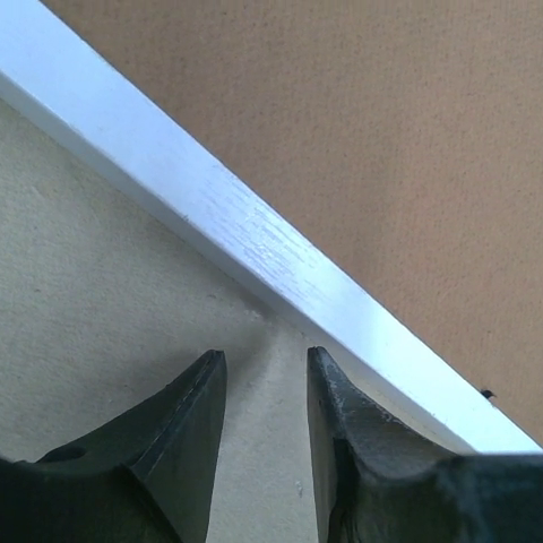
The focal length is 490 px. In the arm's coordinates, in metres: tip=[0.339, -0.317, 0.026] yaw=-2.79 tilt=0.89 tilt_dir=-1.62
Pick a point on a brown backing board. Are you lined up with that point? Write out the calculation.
Brown backing board: pixel (473, 138)
Spot straight below the gripper: (250, 350)
Error right in the image ≈ 0.091 m
Error up in the image ≈ 0.079 m
Image right, in the arm's axes = (cos(yaw), sin(yaw)) = (cos(-2.79), sin(-2.79)) = (-0.939, -0.344)
Image up, in the arm's axes = (-sin(yaw), cos(yaw)) = (0.344, -0.939)
Move = error right × image right + error up × image up = 0.091 × (-0.939, -0.344) + 0.079 × (0.344, -0.939) = (-0.058, -0.105) m
Target = tip + move = (0.339, -0.317) + (-0.058, -0.105) = (0.281, -0.422) m
Length of the move = √((-0.058)² + (-0.105)²) = 0.120 m
Lined up (within 0.02 m)? 0.120 ≥ 0.02, so no
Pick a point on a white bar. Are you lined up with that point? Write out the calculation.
White bar: pixel (10, 42)
Spot straight below the gripper: (250, 350)
Error right in the image ≈ -0.068 m
Error up in the image ≈ 0.081 m
Image right, in the arm's axes = (cos(yaw), sin(yaw)) = (cos(-2.79), sin(-2.79)) = (-0.939, -0.344)
Image up, in the arm's axes = (-sin(yaw), cos(yaw)) = (0.344, -0.939)
Move = error right × image right + error up × image up = -0.068 × (-0.939, -0.344) + 0.081 × (0.344, -0.939) = (0.092, -0.053) m
Target = tip + move = (0.339, -0.317) + (0.092, -0.053) = (0.431, -0.370) m
Length of the move = √(0.092² + (-0.053)²) = 0.106 m
Lined up (within 0.02 m)? 0.106 ≥ 0.02, so no
